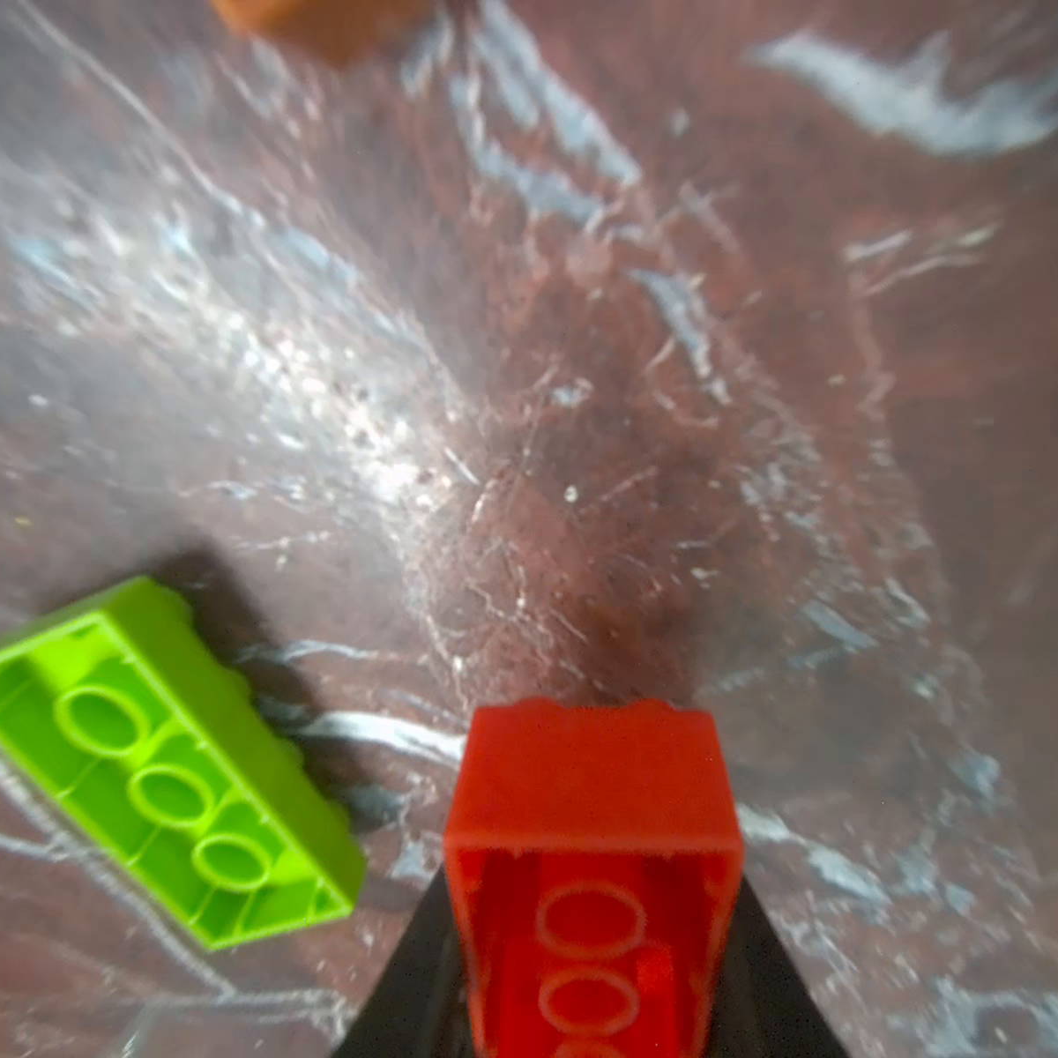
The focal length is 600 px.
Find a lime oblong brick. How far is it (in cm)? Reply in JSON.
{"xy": [101, 696], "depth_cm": 9.4}
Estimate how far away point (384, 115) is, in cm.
6.7
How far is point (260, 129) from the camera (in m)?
0.068
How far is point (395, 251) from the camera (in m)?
0.073
